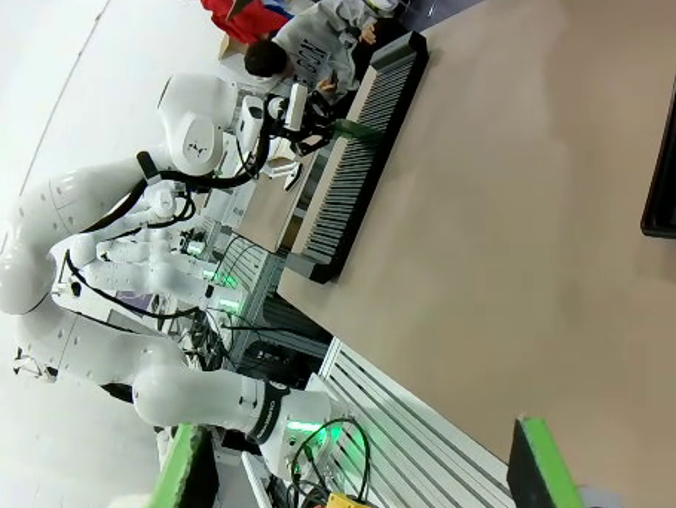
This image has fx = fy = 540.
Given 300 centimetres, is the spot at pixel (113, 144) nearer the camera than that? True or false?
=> False.
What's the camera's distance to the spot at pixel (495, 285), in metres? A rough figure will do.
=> Roughly 0.53 metres.
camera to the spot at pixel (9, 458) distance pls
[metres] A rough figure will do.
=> Roughly 3.40 metres.
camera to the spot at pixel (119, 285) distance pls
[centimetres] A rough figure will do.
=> Roughly 191 centimetres.
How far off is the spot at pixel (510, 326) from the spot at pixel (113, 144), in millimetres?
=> Roughly 5170 millimetres.
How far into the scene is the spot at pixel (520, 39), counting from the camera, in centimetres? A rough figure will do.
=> Roughly 65 centimetres.
